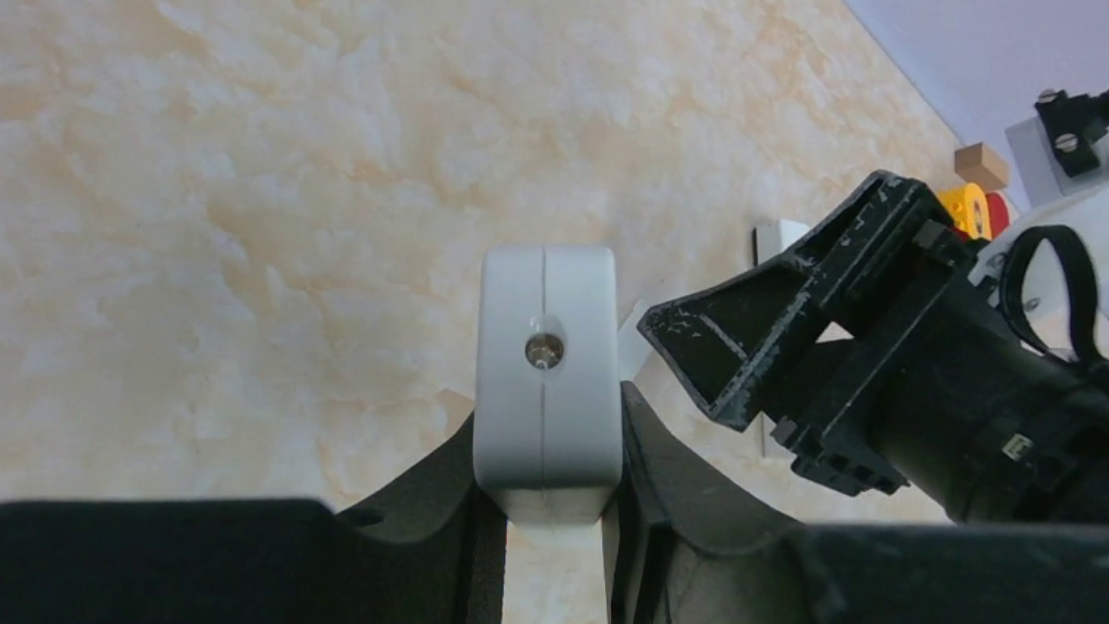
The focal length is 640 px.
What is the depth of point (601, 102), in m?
0.371
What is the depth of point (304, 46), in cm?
28.2
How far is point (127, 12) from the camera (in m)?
0.246
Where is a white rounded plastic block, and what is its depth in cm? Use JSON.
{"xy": [548, 452], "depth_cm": 9.0}
